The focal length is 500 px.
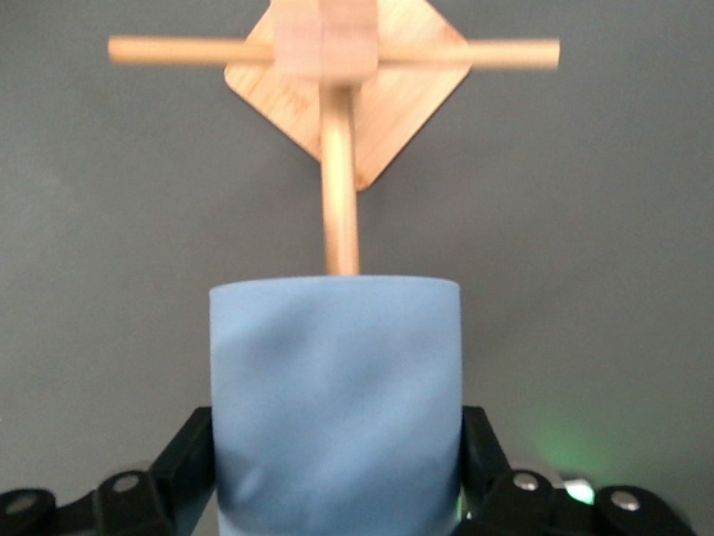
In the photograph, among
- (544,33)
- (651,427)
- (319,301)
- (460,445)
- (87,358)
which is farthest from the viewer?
(651,427)

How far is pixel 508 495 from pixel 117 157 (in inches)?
17.94

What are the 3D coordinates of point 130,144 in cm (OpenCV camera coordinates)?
(-20.7, -11.3, 45.0)

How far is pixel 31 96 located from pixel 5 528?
453mm

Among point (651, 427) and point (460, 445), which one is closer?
point (460, 445)

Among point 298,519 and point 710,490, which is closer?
point 298,519

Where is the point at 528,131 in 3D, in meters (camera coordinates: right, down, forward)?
(0.157, -0.125, 0.449)

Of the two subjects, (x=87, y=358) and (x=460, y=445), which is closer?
(x=460, y=445)

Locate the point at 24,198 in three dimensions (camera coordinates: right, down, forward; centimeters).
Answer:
(-31.4, -6.6, 46.6)

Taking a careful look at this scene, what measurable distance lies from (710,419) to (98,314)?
682mm

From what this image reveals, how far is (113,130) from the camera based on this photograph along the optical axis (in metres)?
0.446

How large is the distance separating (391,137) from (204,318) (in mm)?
261

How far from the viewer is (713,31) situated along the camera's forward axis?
0.421 m

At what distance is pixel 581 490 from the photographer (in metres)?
0.586

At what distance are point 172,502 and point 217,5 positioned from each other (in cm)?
40.9

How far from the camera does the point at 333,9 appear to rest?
0.111 meters

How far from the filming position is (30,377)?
1.749 ft

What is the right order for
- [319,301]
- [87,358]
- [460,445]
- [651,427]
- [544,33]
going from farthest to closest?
[651,427], [87,358], [544,33], [460,445], [319,301]

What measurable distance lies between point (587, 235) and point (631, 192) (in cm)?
5.6

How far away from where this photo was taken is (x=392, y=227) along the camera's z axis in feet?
1.574

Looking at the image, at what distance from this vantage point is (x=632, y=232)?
48.3cm

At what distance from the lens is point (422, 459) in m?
0.117

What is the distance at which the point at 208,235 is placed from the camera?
18.92 inches
